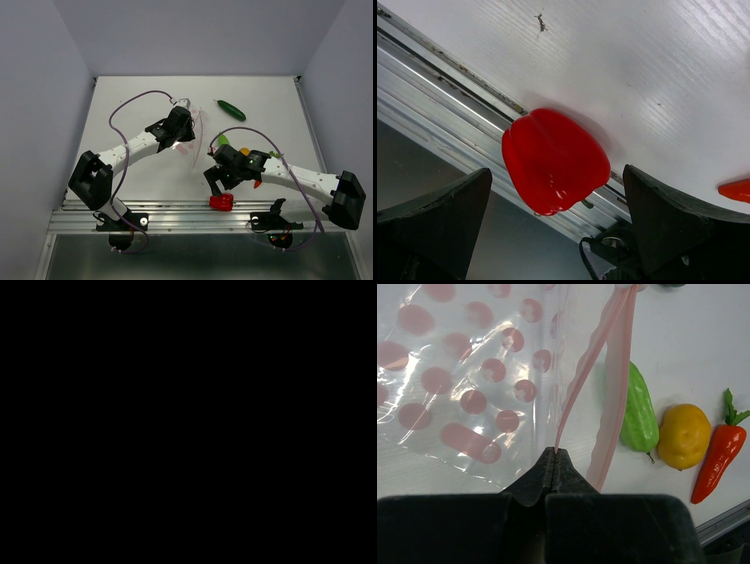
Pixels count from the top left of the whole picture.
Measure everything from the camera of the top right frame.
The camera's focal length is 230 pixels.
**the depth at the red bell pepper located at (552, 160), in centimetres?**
17.9

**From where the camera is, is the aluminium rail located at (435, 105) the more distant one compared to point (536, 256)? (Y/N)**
N

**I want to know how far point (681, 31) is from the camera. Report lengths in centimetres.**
15.7

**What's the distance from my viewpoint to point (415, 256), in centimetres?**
7.4

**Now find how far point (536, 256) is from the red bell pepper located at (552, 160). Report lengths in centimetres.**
23.2

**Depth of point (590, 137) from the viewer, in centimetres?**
19.9

